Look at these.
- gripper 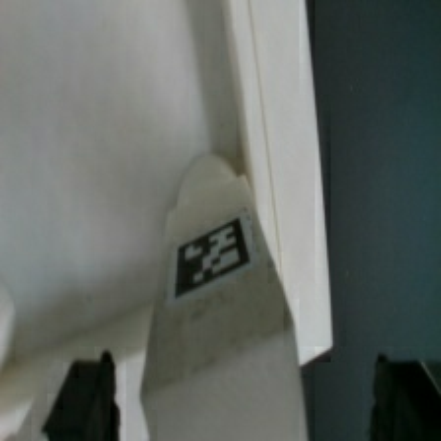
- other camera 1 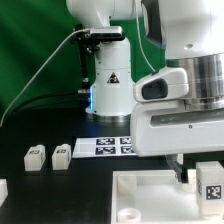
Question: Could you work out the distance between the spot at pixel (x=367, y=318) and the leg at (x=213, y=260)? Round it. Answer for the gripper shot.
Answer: 12 cm

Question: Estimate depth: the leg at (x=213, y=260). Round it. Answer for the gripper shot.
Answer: 9 cm

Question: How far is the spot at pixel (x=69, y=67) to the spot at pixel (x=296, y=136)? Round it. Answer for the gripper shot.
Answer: 10 cm

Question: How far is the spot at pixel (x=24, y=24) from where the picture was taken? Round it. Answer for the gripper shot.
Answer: 13 cm

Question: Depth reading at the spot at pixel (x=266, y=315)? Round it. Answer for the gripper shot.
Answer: 7 cm

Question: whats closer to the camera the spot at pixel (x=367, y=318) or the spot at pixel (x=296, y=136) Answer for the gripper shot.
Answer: The spot at pixel (x=296, y=136)

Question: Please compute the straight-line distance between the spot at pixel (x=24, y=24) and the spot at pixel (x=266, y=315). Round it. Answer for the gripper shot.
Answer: 12 cm

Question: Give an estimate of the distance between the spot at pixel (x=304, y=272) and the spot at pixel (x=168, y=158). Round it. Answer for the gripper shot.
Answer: 7 cm

